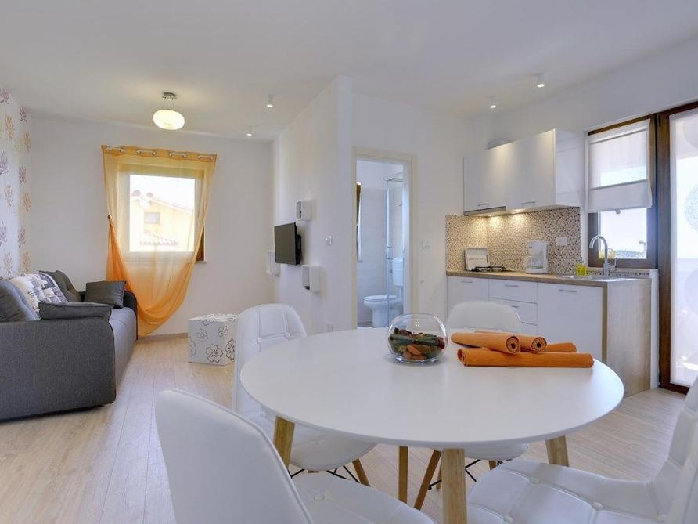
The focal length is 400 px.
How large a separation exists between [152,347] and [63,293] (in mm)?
1120

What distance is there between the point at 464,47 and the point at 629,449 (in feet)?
9.49

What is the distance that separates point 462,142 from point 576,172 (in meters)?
1.34

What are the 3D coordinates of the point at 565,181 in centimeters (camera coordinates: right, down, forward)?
(195, -73, 356)

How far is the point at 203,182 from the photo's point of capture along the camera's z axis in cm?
543

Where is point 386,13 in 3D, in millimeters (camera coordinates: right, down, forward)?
(246, -1623, 2626)

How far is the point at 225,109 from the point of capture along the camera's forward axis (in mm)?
4434

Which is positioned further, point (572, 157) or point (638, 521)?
point (572, 157)

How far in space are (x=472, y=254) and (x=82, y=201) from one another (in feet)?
15.4

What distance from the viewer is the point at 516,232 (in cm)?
429

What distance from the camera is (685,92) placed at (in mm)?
2932

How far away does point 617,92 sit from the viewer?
3.38 metres

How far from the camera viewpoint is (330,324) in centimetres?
374

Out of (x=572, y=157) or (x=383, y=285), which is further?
(x=383, y=285)

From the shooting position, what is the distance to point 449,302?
436 centimetres

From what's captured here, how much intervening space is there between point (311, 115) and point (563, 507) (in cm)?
397

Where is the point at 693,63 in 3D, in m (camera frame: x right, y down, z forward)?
(2.55, -1.47, 2.89)

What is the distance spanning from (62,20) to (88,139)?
2.53 metres

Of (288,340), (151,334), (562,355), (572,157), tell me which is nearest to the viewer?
(562,355)

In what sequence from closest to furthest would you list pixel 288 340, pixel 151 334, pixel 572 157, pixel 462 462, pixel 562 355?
1. pixel 462 462
2. pixel 562 355
3. pixel 288 340
4. pixel 572 157
5. pixel 151 334

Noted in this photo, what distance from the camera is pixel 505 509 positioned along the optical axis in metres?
0.99

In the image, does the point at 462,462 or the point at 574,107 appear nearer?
the point at 462,462

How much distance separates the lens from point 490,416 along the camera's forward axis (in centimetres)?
88
